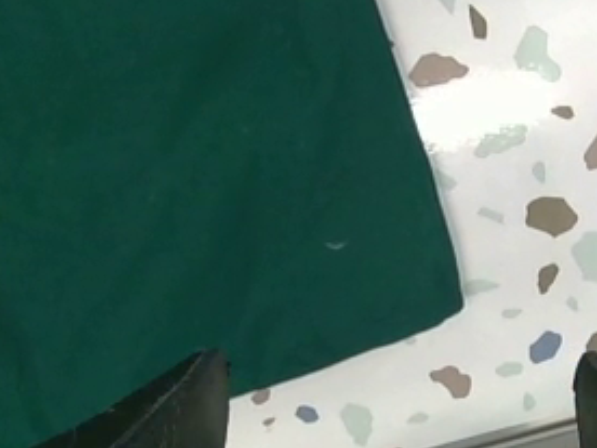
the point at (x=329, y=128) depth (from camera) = 30.9 centimeters
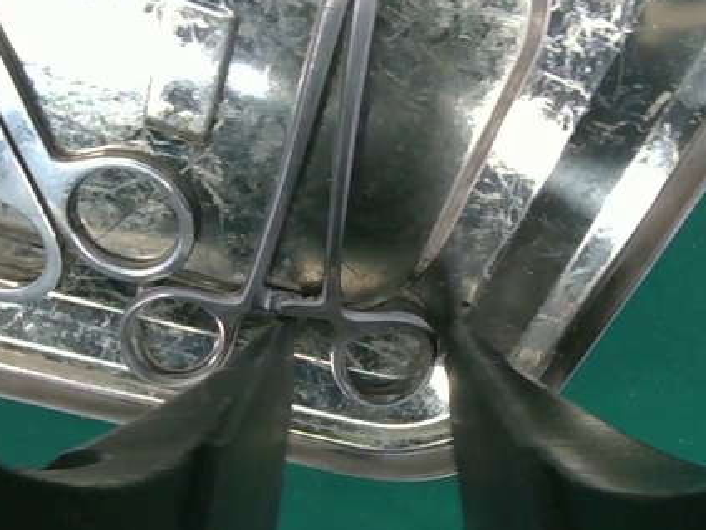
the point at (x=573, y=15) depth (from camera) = 10.9 centimeters
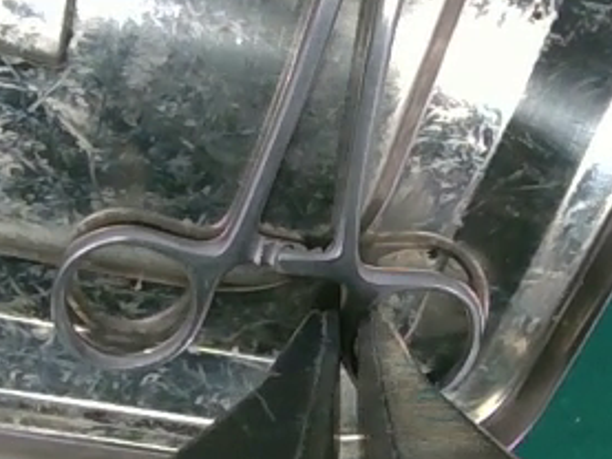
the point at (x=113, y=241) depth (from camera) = 13.2 centimeters
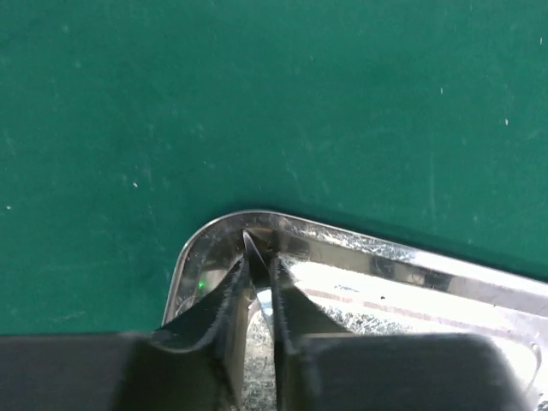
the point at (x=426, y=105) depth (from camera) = 13.7 centimeters
